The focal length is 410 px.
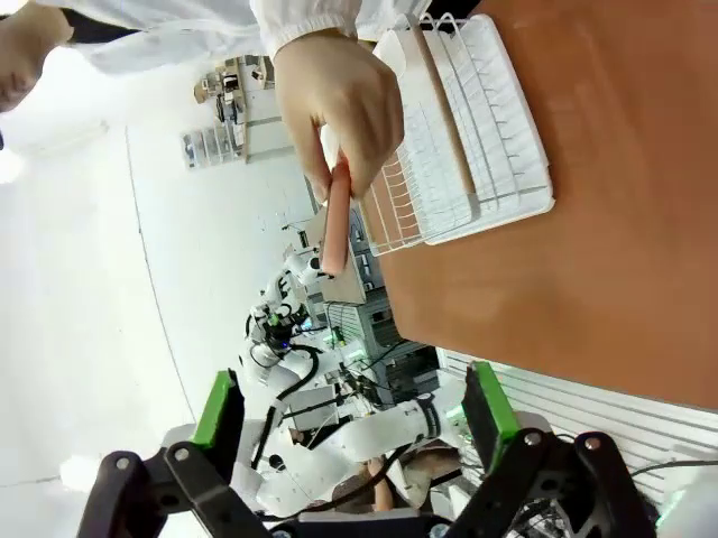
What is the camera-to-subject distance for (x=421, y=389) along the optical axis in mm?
2335

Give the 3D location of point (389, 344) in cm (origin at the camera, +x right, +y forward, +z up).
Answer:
(16.6, 222.6, -38.1)

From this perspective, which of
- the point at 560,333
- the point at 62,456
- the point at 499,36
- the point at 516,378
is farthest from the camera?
the point at 62,456

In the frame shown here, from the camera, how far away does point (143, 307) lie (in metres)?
4.899

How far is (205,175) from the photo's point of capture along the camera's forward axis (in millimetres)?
5253

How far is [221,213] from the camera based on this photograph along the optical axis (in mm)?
5275

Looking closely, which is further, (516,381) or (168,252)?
(168,252)

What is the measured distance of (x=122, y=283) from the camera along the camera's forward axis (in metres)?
4.851

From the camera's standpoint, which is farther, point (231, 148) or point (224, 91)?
point (231, 148)

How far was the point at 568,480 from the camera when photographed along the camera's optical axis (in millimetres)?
87

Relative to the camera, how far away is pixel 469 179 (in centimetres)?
46.4

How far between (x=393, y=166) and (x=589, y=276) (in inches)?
24.19

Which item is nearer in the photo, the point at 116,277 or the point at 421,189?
the point at 421,189

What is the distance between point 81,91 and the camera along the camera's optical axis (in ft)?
14.085

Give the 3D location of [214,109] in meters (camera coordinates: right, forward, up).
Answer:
(-2.113, 5.345, 2.430)

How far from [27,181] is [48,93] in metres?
1.376

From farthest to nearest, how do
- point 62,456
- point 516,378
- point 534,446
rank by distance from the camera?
1. point 62,456
2. point 516,378
3. point 534,446

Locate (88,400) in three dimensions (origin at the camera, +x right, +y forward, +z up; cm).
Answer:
(-375.5, 456.0, -172.9)

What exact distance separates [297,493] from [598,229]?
879 mm

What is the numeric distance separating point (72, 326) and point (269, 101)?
4.027m

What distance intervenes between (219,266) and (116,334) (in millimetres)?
1739

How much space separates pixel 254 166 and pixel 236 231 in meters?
0.960

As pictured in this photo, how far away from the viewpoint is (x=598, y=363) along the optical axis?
1.609 ft
